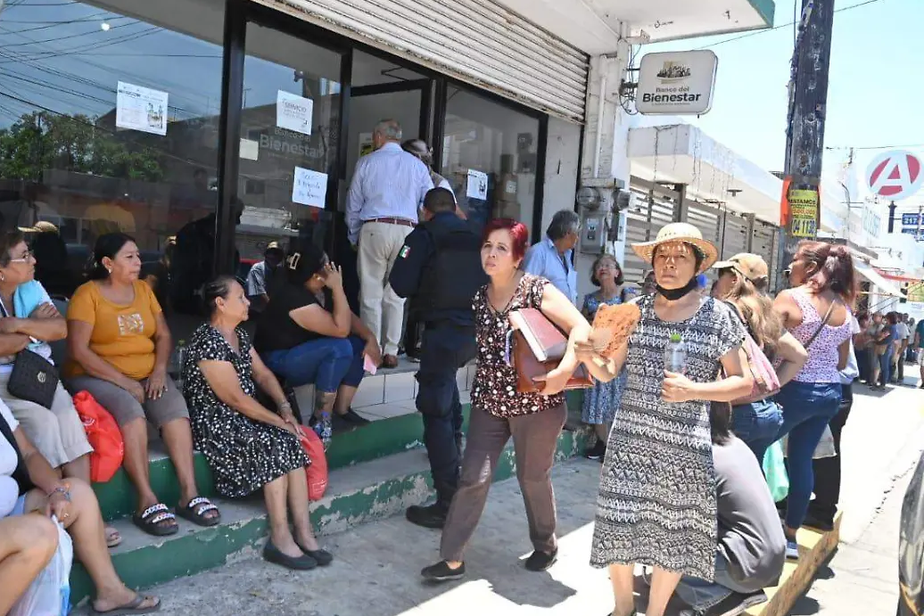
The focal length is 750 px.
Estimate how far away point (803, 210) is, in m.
5.98
